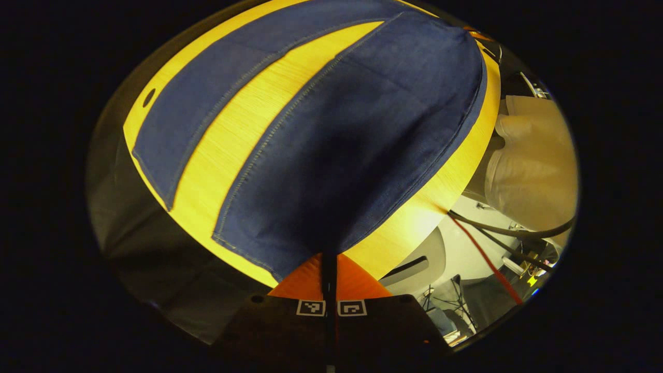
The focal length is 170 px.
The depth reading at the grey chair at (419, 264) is 0.438 m.
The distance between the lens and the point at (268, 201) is 0.176 m.
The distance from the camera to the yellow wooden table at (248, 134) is 0.159 m.
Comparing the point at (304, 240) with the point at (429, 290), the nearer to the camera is the point at (304, 240).
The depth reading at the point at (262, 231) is 0.183 m.
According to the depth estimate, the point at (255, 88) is 0.143 m from the camera.
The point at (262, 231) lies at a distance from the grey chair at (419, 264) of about 0.504 m.
